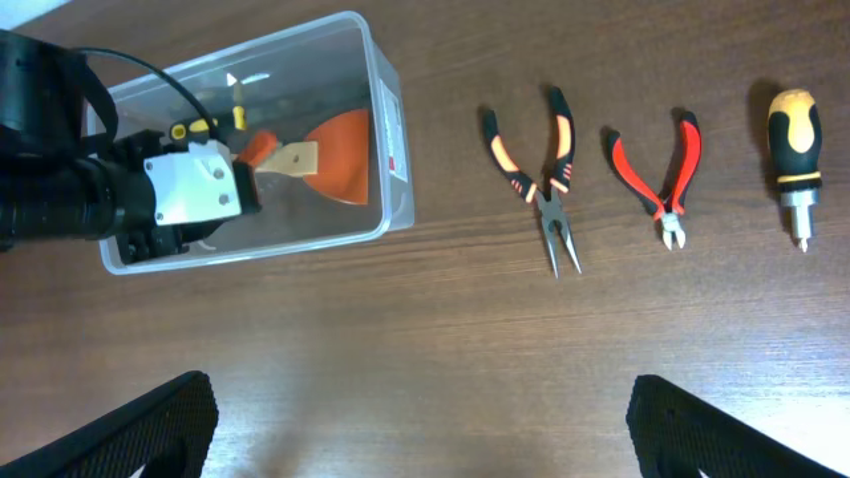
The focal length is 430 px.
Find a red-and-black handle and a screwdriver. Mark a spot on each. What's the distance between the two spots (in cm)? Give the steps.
Red-and-black handle: at (523, 185), depth: about 38.4 cm
Screwdriver: at (794, 138), depth: about 31.2 cm
Difference in the image plane: about 18.3 cm
Depth difference = 38.4 - 31.2 = 7.2 cm
Straight-line distance = sqrt(difference in the image plane^2 + depth difference^2) = sqrt(18.3^2 + 7.2^2) = 19.7 cm
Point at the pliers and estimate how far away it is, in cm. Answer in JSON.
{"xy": [553, 217], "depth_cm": 38.0}
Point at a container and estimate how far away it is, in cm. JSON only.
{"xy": [311, 72], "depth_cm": 42.1}
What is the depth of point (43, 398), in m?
0.601
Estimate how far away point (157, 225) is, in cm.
34.1
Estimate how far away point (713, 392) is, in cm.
35.2
